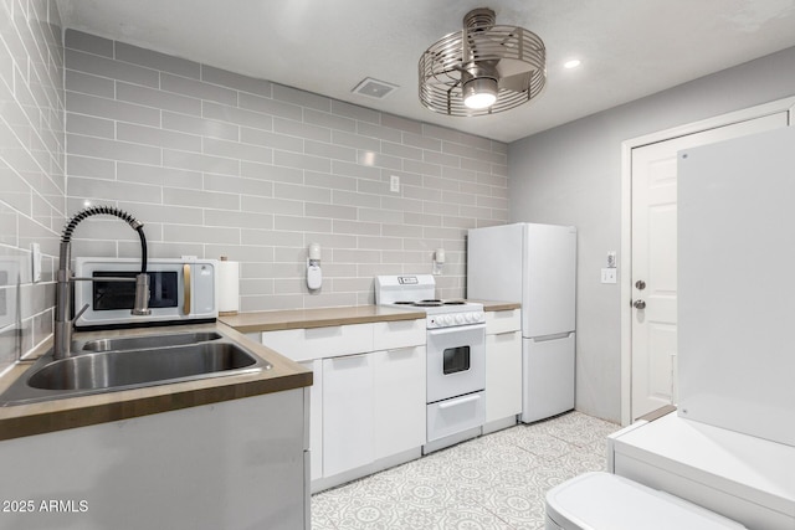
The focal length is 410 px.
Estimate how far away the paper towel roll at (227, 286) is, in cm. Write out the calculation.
Edge pixels: (226, 257), (225, 315)
Actual size ≈ 32.7 cm
Apparent size = √((226 - 225)² + (315 - 257)²) = 58 px
Distance = focal length × actual size / apparent size = 410 × 32.7 / 58 = 231.2 cm
